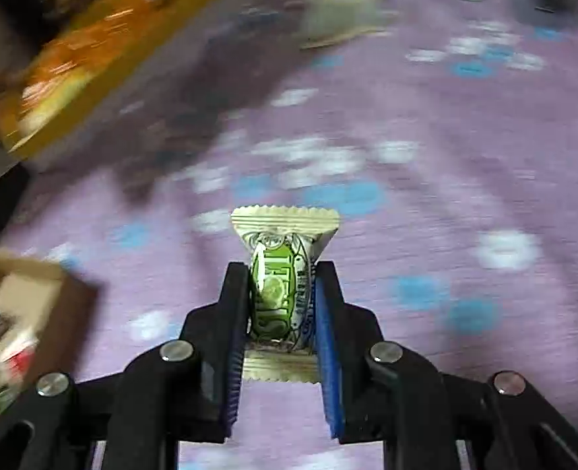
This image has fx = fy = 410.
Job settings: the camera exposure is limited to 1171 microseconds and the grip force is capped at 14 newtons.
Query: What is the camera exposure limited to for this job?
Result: 1171 microseconds
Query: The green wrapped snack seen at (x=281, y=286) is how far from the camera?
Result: 113 millimetres
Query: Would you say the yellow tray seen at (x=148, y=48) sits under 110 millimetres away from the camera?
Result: no
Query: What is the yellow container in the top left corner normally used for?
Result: Holding or storing items
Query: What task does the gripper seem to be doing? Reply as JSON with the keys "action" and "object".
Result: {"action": "picking up or placing", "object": "small wrapped packet"}
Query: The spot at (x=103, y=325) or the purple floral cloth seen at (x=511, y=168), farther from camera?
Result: the spot at (x=103, y=325)
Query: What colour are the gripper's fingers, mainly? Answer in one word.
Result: Black
